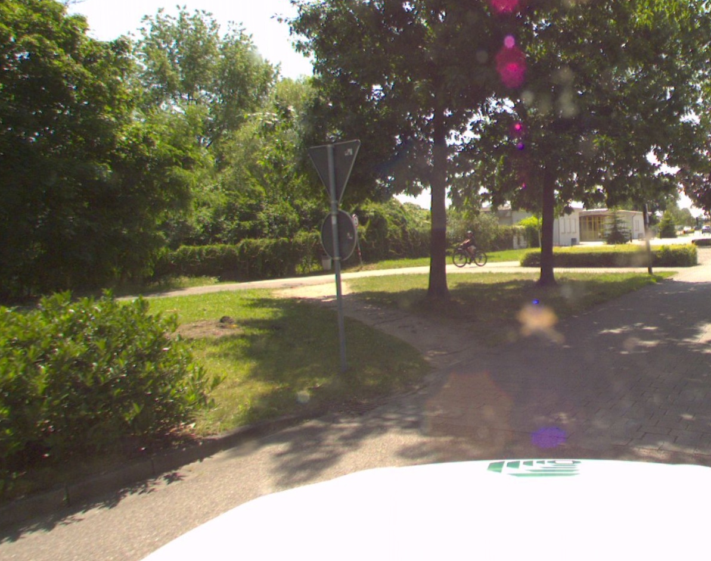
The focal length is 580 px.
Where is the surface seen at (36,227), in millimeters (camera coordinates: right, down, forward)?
(-7427, -1362, 17139)

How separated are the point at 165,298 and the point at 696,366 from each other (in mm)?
13833

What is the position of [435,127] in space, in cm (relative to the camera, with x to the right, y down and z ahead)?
(182, -342, 1300)

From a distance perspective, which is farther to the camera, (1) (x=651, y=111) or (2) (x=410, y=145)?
(2) (x=410, y=145)

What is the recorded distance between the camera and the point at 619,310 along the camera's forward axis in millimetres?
10398

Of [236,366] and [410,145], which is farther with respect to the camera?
[410,145]

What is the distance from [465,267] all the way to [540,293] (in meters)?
10.3

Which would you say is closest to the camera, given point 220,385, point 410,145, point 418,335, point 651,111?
point 220,385

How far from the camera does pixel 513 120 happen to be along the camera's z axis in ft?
41.0

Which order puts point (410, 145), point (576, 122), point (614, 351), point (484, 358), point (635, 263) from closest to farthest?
point (614, 351) → point (484, 358) → point (576, 122) → point (410, 145) → point (635, 263)

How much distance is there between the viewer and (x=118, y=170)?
1933 centimetres

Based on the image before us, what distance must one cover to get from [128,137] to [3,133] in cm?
292

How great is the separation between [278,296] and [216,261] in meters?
11.4

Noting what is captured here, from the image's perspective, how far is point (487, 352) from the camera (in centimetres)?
795

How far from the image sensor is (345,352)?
7.31m

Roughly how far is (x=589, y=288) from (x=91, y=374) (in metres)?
12.0

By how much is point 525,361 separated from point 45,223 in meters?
14.8

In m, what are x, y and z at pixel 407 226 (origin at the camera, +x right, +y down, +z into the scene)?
(2.98, -2.91, 32.02)

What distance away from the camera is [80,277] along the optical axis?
19.8 meters

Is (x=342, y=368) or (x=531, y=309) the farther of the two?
(x=531, y=309)

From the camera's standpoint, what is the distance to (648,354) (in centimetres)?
664

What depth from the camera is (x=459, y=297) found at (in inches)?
514

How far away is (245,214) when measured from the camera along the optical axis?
29.6m
